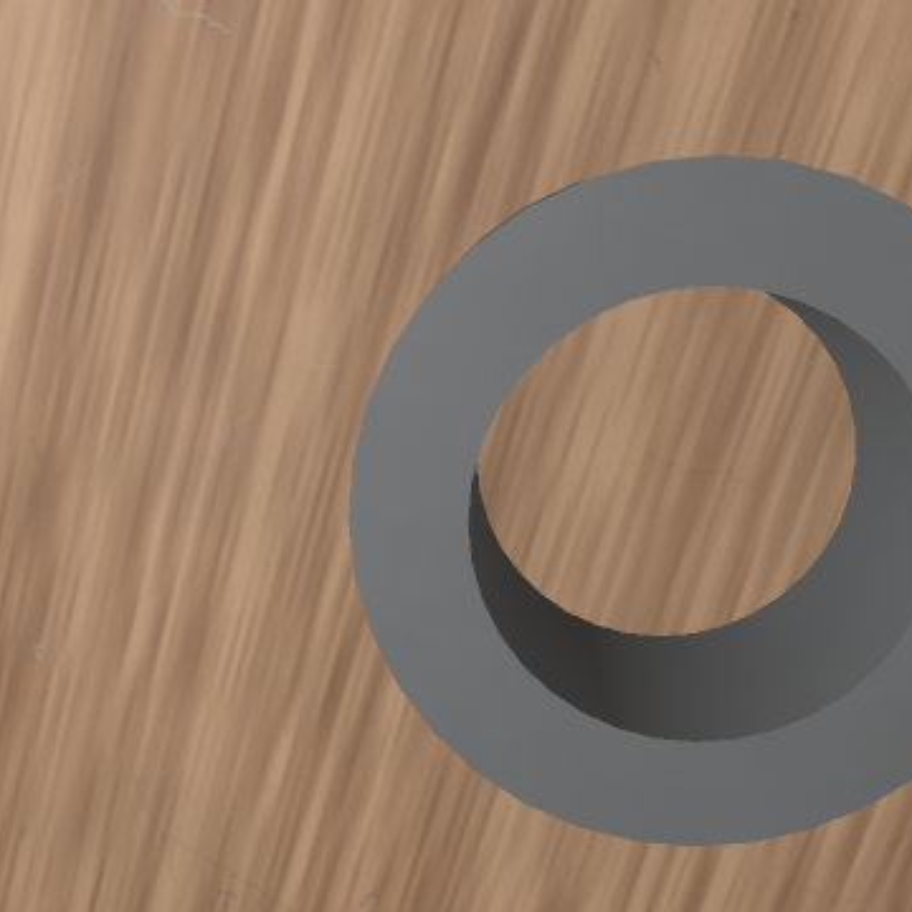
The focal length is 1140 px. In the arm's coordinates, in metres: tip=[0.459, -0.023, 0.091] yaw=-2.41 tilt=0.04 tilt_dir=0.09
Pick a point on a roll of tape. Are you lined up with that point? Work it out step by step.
Roll of tape: pixel (819, 652)
Where the gripper would land: (429, 546)
Offset right in the image ~ 0.069 m
Offset up in the image ~ -0.024 m
Image right, in the arm's axes = (cos(yaw), sin(yaw)) = (cos(-2.41), sin(-2.41)) = (-0.744, -0.668)
Image up, in the arm's axes = (-sin(yaw), cos(yaw)) = (0.668, -0.744)
Move = offset right * image right + offset up * image up = 0.069 * (-0.744, -0.668) + (-0.024) * (0.668, -0.744) = (-0.067, -0.028) m
Goal = tip + move = (0.459, -0.023) + (-0.067, -0.028) = (0.392, -0.051) m
Length of the move = sqrt((-0.067)**2 + (-0.028)**2) = 0.073 m
Lined up (within 0.02 m)? 0.073 >= 0.02, so no
